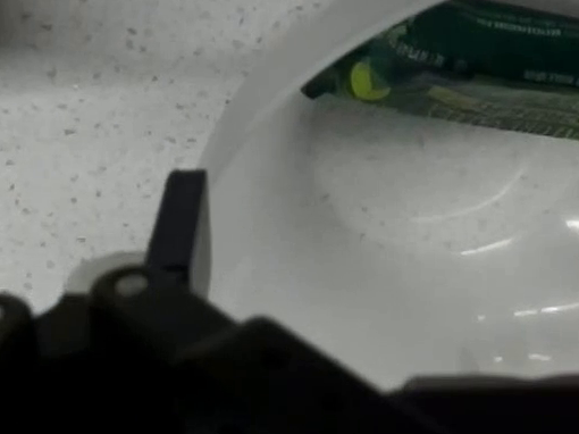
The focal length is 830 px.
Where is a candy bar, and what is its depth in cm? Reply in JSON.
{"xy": [519, 69], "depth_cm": 23.1}
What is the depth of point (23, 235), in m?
0.293
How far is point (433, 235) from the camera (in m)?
0.307
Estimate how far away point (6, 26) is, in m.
0.253
